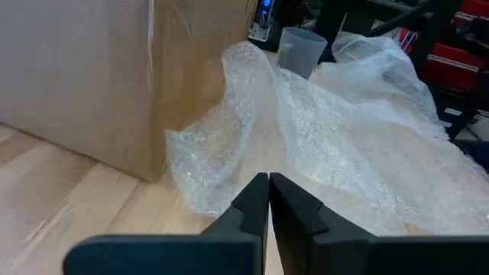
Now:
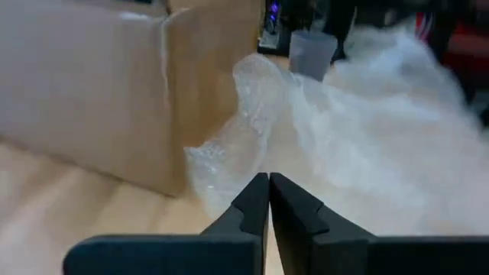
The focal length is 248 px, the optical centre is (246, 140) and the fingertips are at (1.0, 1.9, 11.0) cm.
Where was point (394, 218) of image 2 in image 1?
[369, 216]
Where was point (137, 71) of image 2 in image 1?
[120, 46]
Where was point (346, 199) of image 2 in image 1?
[325, 195]
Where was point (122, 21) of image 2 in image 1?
out of view
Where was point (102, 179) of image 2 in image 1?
[73, 159]
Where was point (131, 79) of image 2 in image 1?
[111, 54]
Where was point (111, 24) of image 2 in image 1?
out of view
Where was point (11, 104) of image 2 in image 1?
out of view
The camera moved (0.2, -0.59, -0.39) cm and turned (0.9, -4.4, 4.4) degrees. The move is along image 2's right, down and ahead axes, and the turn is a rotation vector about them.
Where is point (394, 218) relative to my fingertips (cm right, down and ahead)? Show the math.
Same point in image 1: (369, 216)
Lens distortion: small
Corrected for the turn = (369, 216) rotated by (-0.9, 4.4, -4.4) degrees = (400, 213)
Shift in x = 400 - 394 = 6 px, too small to triangulate
Depth by eye ≈ 23.0 cm
Right of the camera ≈ 13.8 cm
Down from the camera ≈ 7.4 cm
From the fingertips = (right, down, depth) - fingertips = (13.8, 7.4, 23.0) - (1.0, 1.9, 11.0) = (12.8, 5.5, 12.0) cm
Between the fingers? no
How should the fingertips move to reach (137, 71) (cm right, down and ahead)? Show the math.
Same point in image 1: (120, 46)
Lens distortion: small
Corrected for the turn = (120, 46) rotated by (-0.9, 4.4, -4.4) degrees = (137, 62)
Shift in y = 62 - 71 = -9 px, too small to triangulate
Depth by eye ≈ 17.5 cm
Right of the camera = (x - centre x) · depth / focal length = (137 - 246) · 17.5 / 248 = -7.7 cm
Down from the camera = (y - centre y) · depth / focal length = (71 - 140) · 17.5 / 248 = -4.9 cm
From the fingertips = (right, down, depth) - fingertips = (-7.7, -4.9, 17.5) - (1.0, 1.9, 11.0) = (-8.7, -6.8, 6.5) cm
Between the fingers? no
